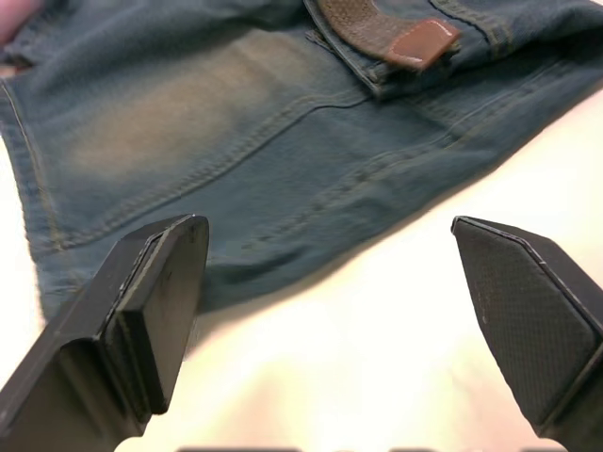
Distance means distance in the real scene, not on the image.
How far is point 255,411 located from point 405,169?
0.403ft

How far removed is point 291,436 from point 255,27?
25.2cm

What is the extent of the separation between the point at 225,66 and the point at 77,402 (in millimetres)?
234

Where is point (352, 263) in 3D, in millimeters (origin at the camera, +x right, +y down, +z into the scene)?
(24, 17, 167)

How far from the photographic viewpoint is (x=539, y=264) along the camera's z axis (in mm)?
68

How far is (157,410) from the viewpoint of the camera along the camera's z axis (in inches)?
2.70

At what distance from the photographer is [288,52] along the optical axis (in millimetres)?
246

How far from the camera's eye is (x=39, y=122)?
0.242 meters

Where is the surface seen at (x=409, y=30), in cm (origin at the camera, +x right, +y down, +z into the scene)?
(6.3, -11.1, 21.1)

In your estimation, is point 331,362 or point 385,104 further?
point 385,104

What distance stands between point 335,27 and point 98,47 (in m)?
0.162

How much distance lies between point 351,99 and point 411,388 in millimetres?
154

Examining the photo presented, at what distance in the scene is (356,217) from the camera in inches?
6.62

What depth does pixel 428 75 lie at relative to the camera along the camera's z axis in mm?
206

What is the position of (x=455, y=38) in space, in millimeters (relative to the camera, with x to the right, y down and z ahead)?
(83, -100, 196)

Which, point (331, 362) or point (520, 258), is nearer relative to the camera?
point (520, 258)

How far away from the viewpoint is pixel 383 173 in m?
0.176

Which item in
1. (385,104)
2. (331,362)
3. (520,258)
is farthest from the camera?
(385,104)

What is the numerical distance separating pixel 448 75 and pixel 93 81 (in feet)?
0.748

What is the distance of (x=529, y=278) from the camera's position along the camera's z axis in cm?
6.9

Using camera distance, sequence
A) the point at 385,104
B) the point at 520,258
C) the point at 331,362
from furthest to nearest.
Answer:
the point at 385,104 > the point at 331,362 > the point at 520,258

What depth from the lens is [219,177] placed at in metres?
0.199

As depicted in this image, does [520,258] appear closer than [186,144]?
Yes
